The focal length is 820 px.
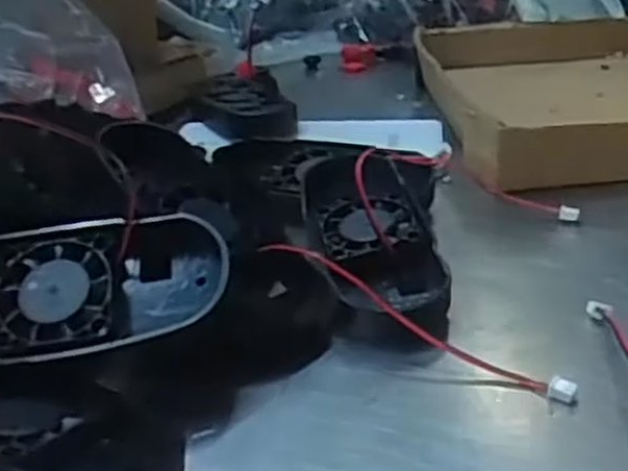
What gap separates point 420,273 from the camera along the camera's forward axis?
32.8 centimetres

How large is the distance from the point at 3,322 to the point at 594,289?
0.733ft

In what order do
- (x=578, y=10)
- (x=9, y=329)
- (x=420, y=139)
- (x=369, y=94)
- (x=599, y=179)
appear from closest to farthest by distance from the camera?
1. (x=9, y=329)
2. (x=599, y=179)
3. (x=420, y=139)
4. (x=369, y=94)
5. (x=578, y=10)

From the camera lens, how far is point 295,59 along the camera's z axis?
26.02 inches

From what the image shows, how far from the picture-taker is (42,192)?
35.4cm

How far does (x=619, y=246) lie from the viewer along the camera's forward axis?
1.189 feet

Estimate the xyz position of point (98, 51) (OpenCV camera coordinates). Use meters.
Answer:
(-0.103, -0.088, 0.394)

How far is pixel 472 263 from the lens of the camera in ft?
1.162

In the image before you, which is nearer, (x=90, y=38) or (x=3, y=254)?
(x=3, y=254)

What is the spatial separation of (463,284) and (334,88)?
13.40 inches

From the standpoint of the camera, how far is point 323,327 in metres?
0.319

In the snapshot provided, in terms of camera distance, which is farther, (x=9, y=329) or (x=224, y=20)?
(x=224, y=20)

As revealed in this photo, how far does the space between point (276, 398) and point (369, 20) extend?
1.477 ft

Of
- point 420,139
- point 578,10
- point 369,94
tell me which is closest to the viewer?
point 420,139

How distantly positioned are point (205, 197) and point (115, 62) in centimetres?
10.7

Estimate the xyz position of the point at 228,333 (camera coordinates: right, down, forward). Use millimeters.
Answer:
(-32, 37, 310)

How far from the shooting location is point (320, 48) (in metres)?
0.678

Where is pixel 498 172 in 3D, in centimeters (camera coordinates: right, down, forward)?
(9.3, -3.2, 41.2)

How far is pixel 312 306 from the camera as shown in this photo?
0.326 m

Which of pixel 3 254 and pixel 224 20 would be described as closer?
pixel 3 254

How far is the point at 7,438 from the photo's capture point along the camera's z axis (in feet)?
0.796

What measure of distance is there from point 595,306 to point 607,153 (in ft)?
0.422

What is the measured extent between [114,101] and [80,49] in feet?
0.093
